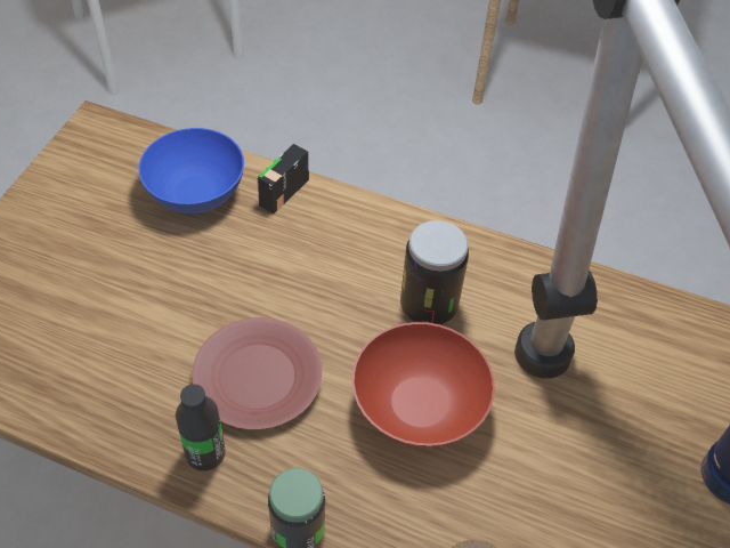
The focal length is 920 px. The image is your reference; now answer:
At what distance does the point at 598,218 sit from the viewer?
1093mm

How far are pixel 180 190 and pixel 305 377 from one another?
0.413m

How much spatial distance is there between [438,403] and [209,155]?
571 mm

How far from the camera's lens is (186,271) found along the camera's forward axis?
139.5cm

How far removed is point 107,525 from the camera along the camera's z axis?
182.4cm

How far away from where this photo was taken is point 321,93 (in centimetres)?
262.4

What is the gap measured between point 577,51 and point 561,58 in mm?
61

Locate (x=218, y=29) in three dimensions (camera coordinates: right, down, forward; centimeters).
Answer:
(-44.5, -74.4, 278.4)

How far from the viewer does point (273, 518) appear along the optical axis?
108.2 centimetres

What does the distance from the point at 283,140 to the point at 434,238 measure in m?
1.314

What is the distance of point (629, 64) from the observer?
3.095 feet

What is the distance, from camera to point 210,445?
3.774 ft

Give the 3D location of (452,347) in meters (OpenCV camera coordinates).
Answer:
(0.121, 0.102, 1.286)

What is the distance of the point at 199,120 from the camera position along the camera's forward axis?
8.332 ft

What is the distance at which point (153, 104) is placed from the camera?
8.442ft

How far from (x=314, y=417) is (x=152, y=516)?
29.48 inches

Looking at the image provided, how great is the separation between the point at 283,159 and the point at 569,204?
526 millimetres

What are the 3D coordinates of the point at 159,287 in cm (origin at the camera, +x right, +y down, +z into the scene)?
(-31.0, 2.0, 137.5)
